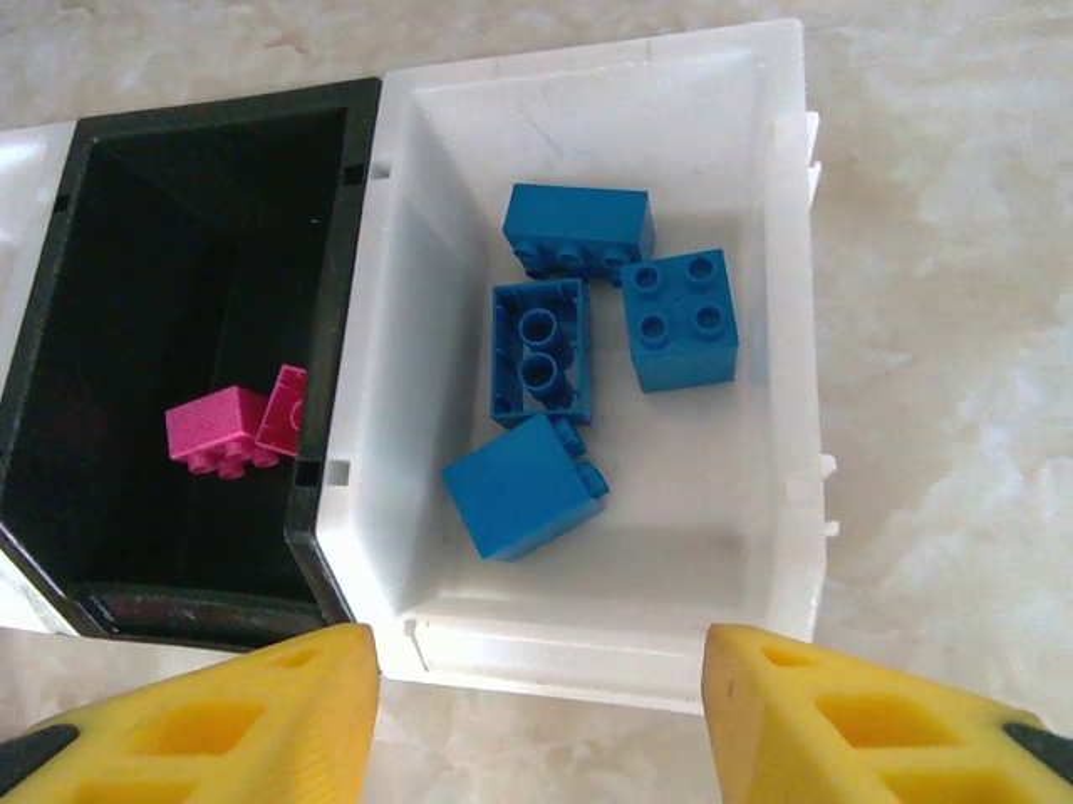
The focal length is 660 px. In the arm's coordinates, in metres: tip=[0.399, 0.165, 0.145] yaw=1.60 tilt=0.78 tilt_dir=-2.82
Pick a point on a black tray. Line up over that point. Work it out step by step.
Black tray: at (101, 186)
Where the gripper would land: (631, 633)
Gap right in the image ~ -0.176 m
Gap up in the image ~ 0.150 m
Image right, in the arm's axes = (cos(yaw), sin(yaw)) = (cos(1.60), sin(1.60)) = (-0.029, 1.000)
Image up, in the arm's axes = (-sin(yaw), cos(yaw)) = (-1.000, -0.029)
Move = gap right * image right + gap up * image up = -0.176 * (-0.029, 1.000) + 0.150 * (-1.000, -0.029) = (-0.145, -0.180) m
Goal = tip + move = (0.399, 0.165) + (-0.145, -0.180) = (0.254, -0.015) m
Distance to move = sqrt((-0.145)**2 + (-0.180)**2) = 0.231 m
Lined up already (within 0.02 m)? 0.231 >= 0.02, so no
